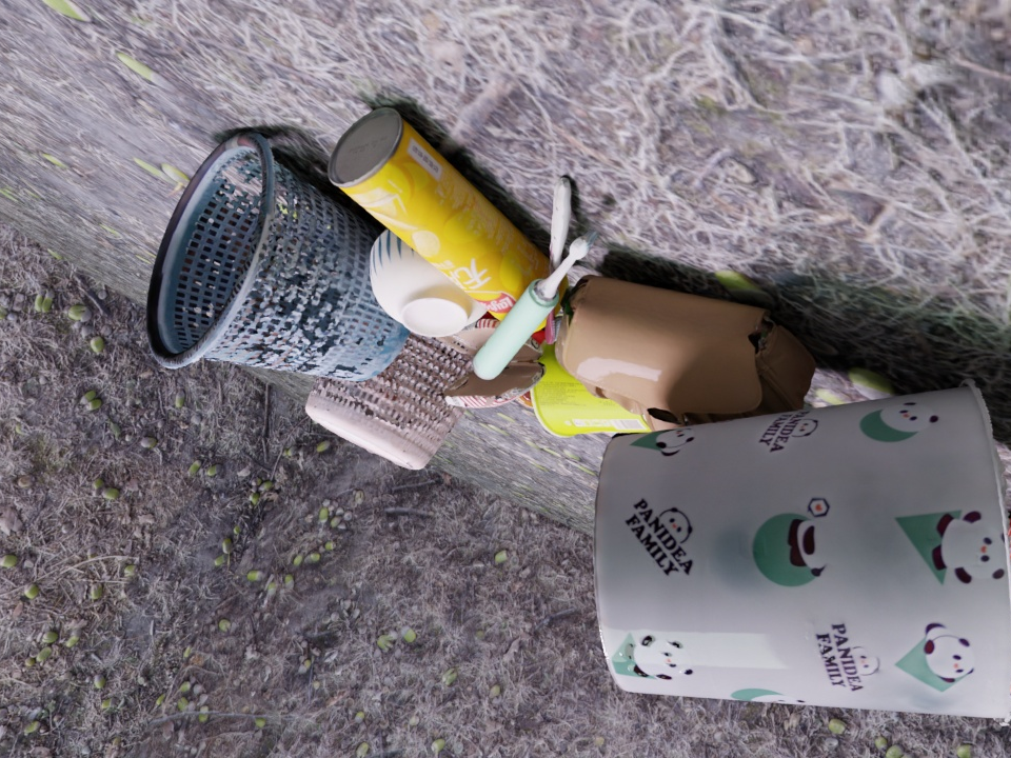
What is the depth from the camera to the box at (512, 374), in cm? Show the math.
Edges: (438, 339), (543, 374)
Real size across the view ≈ 10.7 cm
Size in pixels = sqrt((543 - 438)^2 + (374 - 339)^2) = 111 px
Focal length ≈ 970 px
Depth = focal length * real size / size in pixels = 970 * 10.7 / 111 = 93.5 cm
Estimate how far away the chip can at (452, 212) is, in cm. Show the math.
Edges: (347, 130), (519, 296)
Real size across the view ≈ 18.7 cm
Size in pixels = sqrt((519 - 347)^2 + (296 - 130)^2) = 239 px
Depth = focal length * real size / size in pixels = 970 * 18.7 / 239 = 75.9 cm
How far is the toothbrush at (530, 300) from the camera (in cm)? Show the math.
Edges: (592, 232), (479, 377)
Real size across the view ≈ 14.4 cm
Size in pixels = sqrt((592 - 479)^2 + (377 - 232)^2) = 184 px
Depth = focal length * real size / size in pixels = 970 * 14.4 / 184 = 75.9 cm
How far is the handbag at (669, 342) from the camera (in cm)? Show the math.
Edges: (556, 339), (809, 388)
Real size across the view ≈ 20.5 cm
Size in pixels = sqrt((809 - 556)^2 + (388 - 339)^2) = 258 px
Depth = focal length * real size / size in pixels = 970 * 20.5 / 258 = 77.1 cm
